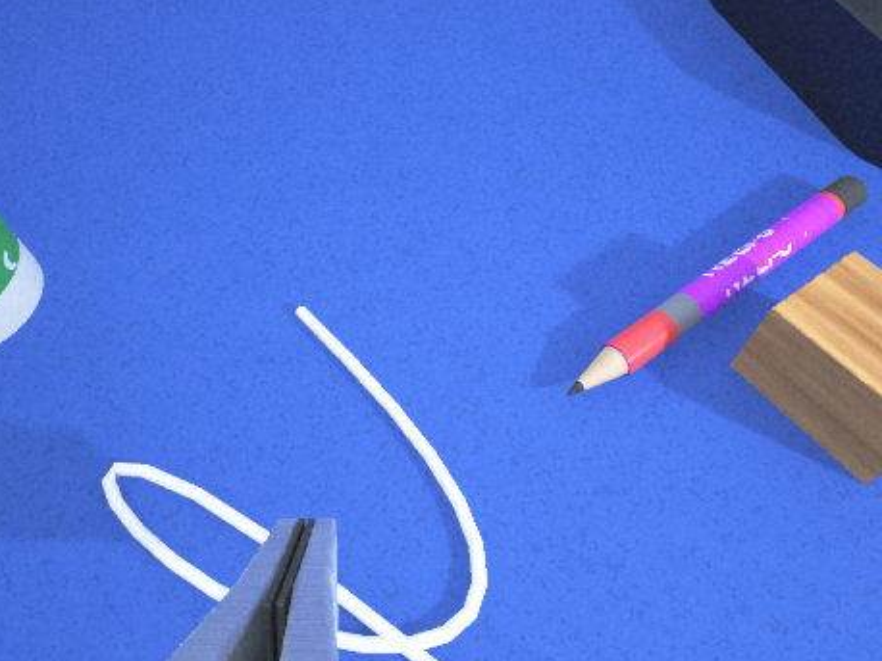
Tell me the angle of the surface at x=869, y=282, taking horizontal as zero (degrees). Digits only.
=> 0
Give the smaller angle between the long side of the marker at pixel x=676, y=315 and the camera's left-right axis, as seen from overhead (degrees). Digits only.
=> 38
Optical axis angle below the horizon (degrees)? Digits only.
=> 57
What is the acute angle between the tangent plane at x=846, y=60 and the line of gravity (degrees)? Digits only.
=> 0
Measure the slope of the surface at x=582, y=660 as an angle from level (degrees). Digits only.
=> 0
